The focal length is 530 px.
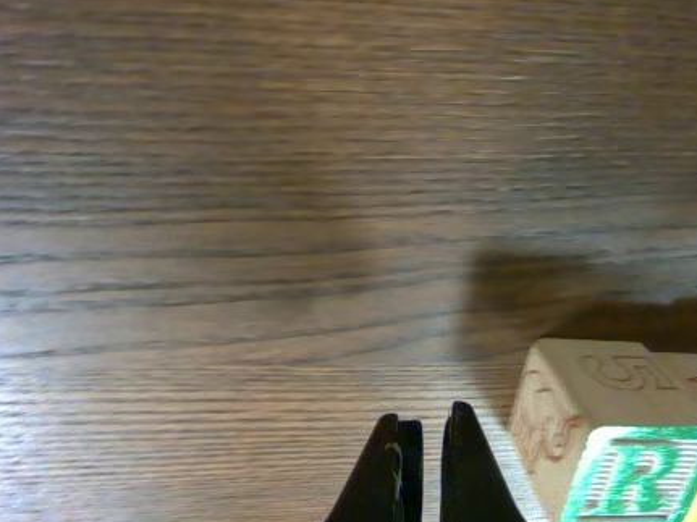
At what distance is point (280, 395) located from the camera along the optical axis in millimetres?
122

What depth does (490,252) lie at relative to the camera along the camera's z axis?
11.0 cm

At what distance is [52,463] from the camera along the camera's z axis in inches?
4.92

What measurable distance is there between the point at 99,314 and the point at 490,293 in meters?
0.08

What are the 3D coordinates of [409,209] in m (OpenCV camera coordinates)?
(0.013, -0.010, 0.105)

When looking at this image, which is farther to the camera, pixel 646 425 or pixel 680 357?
pixel 680 357

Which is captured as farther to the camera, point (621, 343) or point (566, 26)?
point (621, 343)

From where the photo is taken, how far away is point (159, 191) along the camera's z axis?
0.333 feet

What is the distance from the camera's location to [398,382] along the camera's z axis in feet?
0.40

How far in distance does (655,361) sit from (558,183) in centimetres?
4.9

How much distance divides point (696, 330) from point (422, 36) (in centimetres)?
9.8

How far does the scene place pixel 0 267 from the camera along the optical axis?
0.348ft

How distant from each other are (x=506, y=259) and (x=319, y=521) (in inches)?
3.32

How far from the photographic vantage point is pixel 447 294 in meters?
0.11

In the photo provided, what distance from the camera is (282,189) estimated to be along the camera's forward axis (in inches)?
4.03

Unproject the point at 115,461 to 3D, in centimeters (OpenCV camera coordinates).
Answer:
(-5.2, 4.5, 12.6)

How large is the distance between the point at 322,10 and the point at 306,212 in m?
0.04

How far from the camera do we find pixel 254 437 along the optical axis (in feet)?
0.41

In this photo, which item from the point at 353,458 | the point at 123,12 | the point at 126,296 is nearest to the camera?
the point at 123,12

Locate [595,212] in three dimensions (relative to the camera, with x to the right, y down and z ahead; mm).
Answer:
(53, -10, 107)

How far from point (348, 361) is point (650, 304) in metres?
0.07

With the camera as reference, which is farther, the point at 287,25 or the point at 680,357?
the point at 680,357

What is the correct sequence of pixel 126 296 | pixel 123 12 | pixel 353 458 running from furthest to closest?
pixel 353 458 → pixel 126 296 → pixel 123 12
